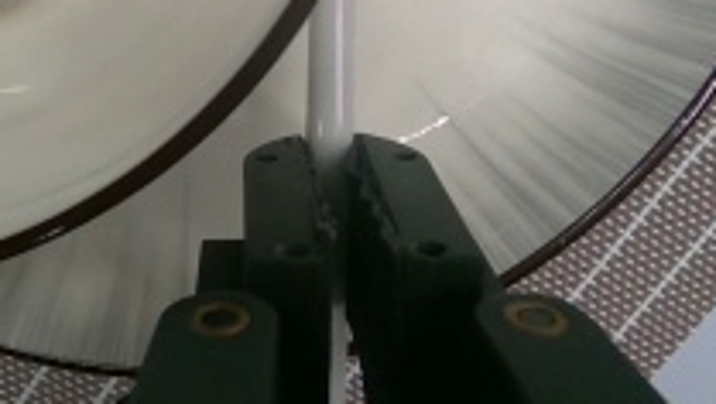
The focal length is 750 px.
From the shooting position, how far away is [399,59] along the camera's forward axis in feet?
0.42

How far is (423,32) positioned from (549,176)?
0.03 m

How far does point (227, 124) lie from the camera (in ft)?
0.43

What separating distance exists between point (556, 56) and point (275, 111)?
0.157 feet

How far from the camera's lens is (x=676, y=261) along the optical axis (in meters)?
0.16

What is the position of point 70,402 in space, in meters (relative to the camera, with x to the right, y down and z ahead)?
(-0.059, 0.041, 0.148)

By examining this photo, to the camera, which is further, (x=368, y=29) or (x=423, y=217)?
(x=368, y=29)

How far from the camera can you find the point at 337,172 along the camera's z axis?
96 millimetres

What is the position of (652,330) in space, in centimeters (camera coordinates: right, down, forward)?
(5.8, 2.5, 15.9)

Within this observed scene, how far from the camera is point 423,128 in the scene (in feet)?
0.43

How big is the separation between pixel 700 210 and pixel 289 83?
0.08m

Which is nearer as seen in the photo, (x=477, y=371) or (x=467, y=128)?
(x=477, y=371)

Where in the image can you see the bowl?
(104, 5)

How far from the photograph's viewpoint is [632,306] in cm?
15.7

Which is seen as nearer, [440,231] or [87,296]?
[440,231]

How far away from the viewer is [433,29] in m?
0.13

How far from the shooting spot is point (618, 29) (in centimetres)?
12.3
